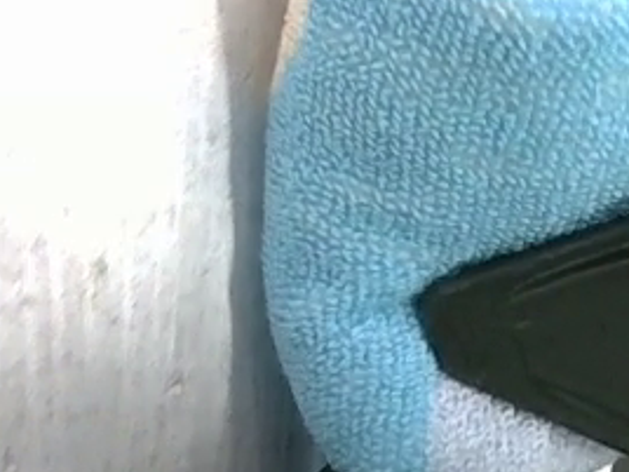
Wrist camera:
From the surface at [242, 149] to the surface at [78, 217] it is 28 mm.
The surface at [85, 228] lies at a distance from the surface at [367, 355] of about 35 mm.
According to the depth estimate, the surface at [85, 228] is 111 mm from the camera.
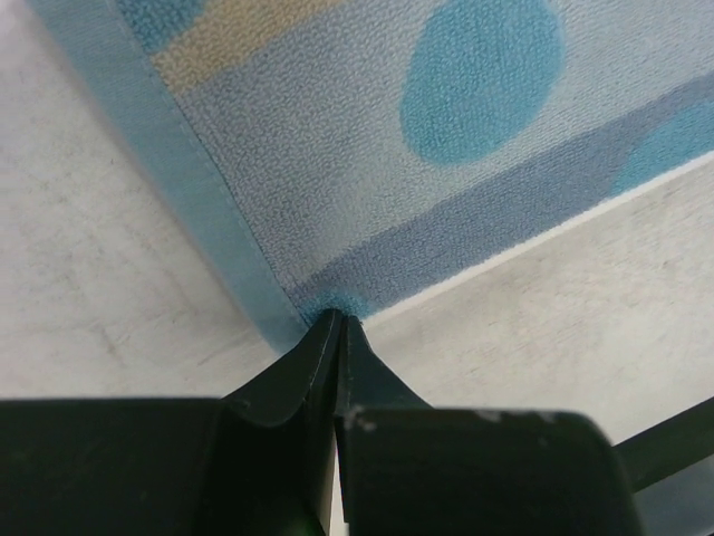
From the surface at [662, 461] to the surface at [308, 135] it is 425 mm.
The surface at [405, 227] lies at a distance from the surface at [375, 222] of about 11 mm.
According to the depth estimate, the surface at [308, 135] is 109 mm from the camera.
